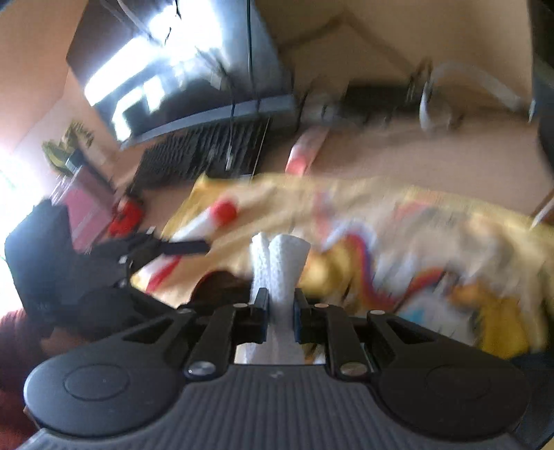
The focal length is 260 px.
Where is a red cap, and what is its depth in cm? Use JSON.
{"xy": [224, 211], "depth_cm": 34.3}
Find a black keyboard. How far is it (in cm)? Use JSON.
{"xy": [191, 152], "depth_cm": 47.2}
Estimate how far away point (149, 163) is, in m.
0.571
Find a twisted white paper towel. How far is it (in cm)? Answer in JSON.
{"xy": [279, 260], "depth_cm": 12.9}
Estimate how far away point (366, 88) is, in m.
0.344
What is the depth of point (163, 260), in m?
0.333
